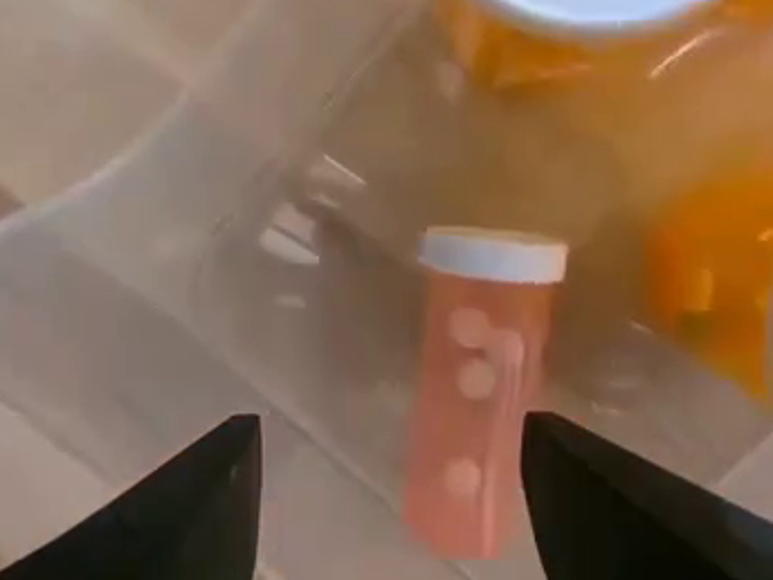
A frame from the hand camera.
1. The small bottle at (495, 270) on the left side of the tool?
No.
2. Please tell me if, in the camera image, the end effector must shift up or down to be aimed at the small bottle at (495, 270).
The gripper should go up.
3. Looking down the gripper's axis, how far ahead of the tips is the small bottle at (495, 270) (inches)?
1.3 inches more.
